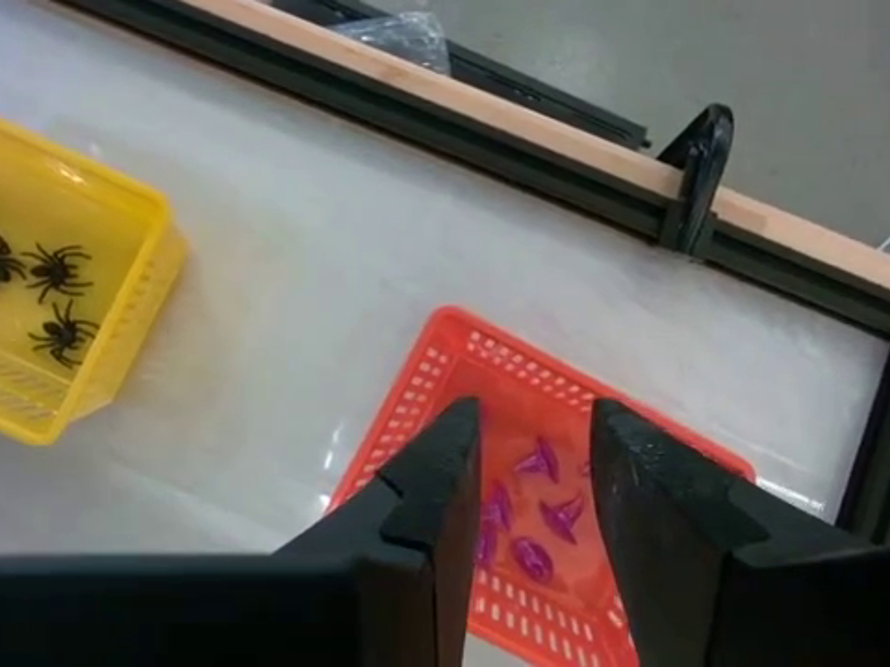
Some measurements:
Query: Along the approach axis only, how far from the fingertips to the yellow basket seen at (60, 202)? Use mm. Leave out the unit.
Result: 204
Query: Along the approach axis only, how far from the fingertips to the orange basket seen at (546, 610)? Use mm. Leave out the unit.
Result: 126
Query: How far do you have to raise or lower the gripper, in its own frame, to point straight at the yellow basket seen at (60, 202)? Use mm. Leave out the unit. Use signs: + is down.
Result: -11
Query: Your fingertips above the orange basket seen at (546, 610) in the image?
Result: yes
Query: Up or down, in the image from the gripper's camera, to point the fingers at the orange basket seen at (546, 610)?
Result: down
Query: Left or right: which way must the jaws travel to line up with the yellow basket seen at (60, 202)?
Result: left
